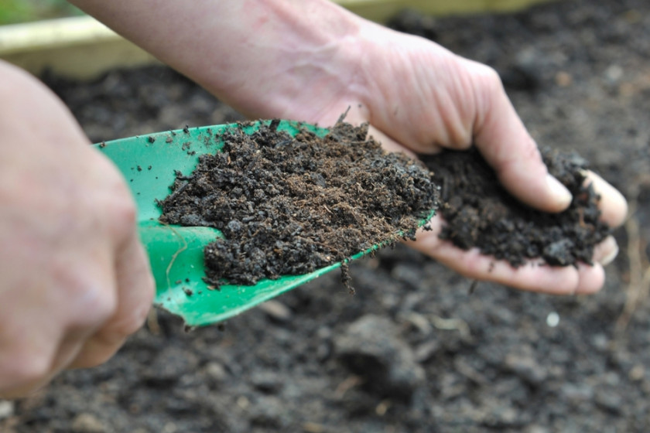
Q: Tell me the width of the green plastic trowel in the real world.
A. 9 cm
B. 15 cm
C. 24 cm
A: A
Q: what depth is the green plastic trowel at
A. 38 cm
B. 18 cm
C. 4 cm
D. 8 cm
A: A
